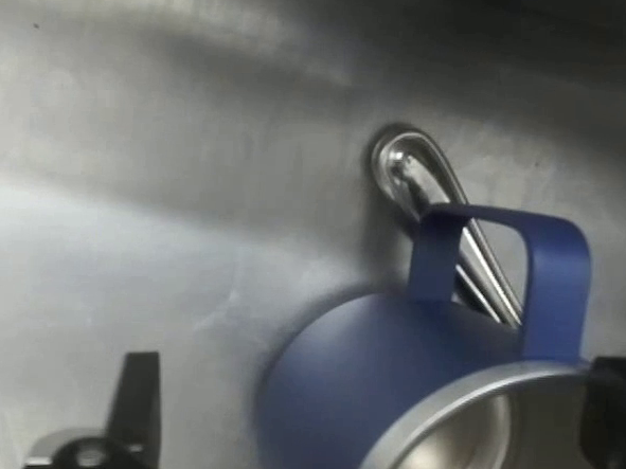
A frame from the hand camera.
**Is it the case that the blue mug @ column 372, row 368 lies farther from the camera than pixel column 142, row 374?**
yep

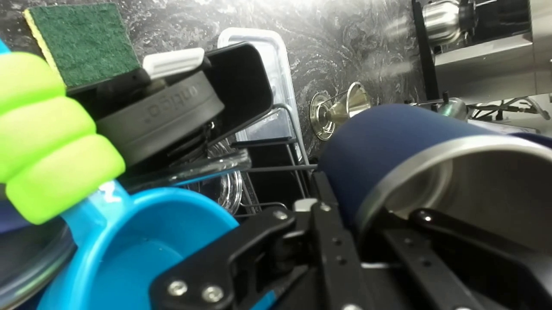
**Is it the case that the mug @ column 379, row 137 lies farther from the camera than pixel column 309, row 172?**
nope

